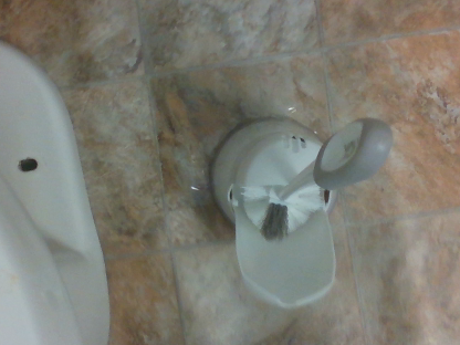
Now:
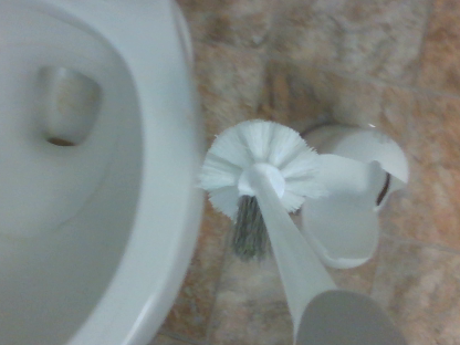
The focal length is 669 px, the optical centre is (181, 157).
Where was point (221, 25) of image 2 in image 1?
[85, 62]
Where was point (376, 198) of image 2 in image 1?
[322, 194]
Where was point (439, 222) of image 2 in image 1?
[404, 186]
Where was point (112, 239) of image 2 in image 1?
out of view
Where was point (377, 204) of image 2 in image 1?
[326, 200]
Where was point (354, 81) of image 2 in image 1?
[254, 65]
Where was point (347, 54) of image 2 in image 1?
[237, 39]
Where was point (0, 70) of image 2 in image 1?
out of view
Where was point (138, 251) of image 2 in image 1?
out of view
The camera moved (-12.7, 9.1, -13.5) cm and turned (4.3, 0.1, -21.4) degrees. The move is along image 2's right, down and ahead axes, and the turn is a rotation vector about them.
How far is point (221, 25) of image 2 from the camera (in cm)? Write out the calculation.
In image 1: (85, 62)
Lens distortion: small
With the camera's turn undone = (85, 62) rotated by (-4.3, -0.1, 21.4) degrees = (116, 83)
Shift in x = 116 - 221 = -105 px
Pixels from centre = 116 - 181 = -65 px
Depth = (focal length * move right - pixels from centre * move ahead) / shift = (669 * (-12.7) - (-65) * (-13.5)) / (-105) = (-8496.3 - 877.5) / (-105) = -9373.8 / (-105) = 89.3 cm
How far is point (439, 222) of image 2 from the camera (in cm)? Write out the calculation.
In image 1: (404, 186)
Lens distortion: small
With the camera's turn undone = (404, 186) rotated by (-4.3, -0.1, 21.4) degrees = (370, 316)
Shift in y = 316 - 222 = 94 px
Pixels from centre = 316 - 157 = 159 px
Depth = (focal length * move down - pixels from centre * move ahead) / shift = (669 * 9.1 - 159 * (-13.5)) / 94 = (6087.9 - (-2146.5)) / 94 = 8234.4 / 94 = 87.6 cm
